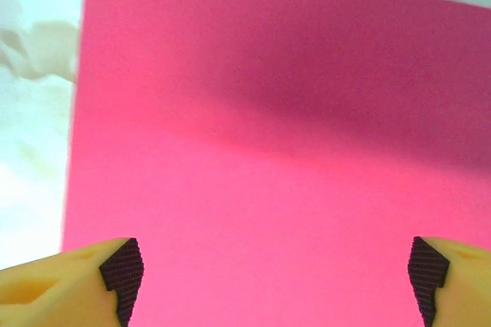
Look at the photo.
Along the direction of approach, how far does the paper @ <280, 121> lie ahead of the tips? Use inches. 2.1 in
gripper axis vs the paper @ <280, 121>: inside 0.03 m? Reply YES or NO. YES
